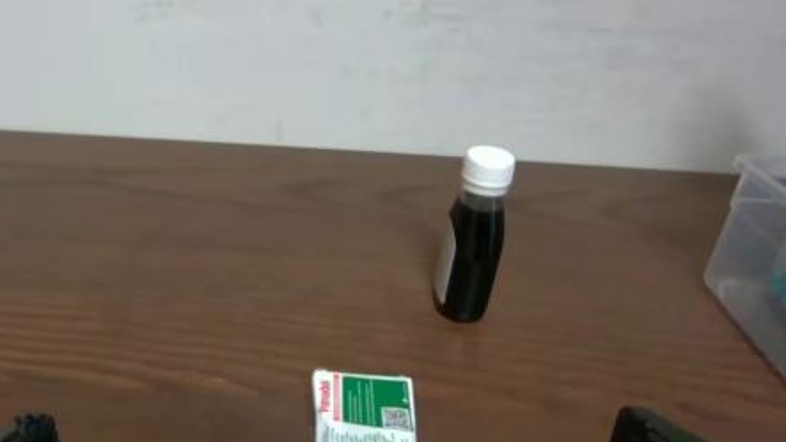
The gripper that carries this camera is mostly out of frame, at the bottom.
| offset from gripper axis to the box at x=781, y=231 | Right by 300 millimeters and down by 89 millimeters |
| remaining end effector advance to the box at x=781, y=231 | 265 millimeters |
